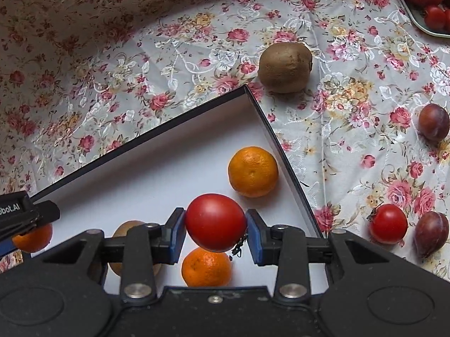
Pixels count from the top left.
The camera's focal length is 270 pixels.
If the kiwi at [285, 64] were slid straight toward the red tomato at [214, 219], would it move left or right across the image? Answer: Left.
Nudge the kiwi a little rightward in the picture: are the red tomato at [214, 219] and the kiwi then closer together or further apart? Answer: Further apart.
